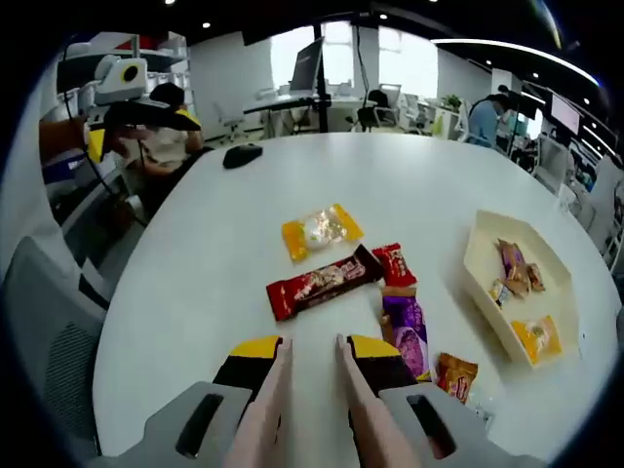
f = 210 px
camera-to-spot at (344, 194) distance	28 cm
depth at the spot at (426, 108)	305 cm
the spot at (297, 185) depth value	31 cm
